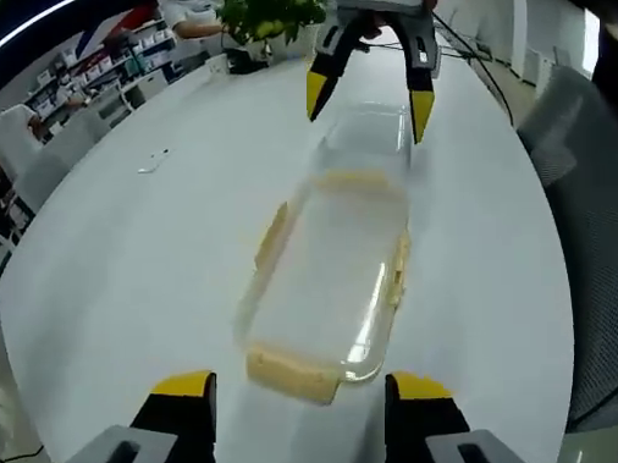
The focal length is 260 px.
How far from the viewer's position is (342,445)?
0.117 metres

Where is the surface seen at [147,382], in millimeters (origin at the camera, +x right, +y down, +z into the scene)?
(-134, 121, 154)

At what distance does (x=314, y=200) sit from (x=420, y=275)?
121 millimetres

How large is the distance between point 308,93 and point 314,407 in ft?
0.832

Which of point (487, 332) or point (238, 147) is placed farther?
point (238, 147)

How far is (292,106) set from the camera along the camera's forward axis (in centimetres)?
40.9

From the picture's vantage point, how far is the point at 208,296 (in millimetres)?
200

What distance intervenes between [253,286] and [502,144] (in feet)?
1.237

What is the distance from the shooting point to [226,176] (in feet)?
0.998

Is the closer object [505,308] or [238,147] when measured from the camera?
[505,308]

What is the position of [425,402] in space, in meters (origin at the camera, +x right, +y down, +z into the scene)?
(0.044, 0.061, 0.072)

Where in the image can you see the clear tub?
(370,138)

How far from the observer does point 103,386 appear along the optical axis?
151 mm

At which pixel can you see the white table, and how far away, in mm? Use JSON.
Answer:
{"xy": [134, 260], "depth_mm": 243}

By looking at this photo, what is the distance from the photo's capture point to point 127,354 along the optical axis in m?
0.172

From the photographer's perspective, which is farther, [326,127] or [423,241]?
[326,127]

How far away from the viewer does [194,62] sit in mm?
1276

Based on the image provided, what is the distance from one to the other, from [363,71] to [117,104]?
3031 millimetres

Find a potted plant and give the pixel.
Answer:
(271,7)

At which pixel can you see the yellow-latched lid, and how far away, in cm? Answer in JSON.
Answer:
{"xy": [325, 266], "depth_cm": 20.0}

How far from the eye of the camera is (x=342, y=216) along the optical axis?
23.0 centimetres
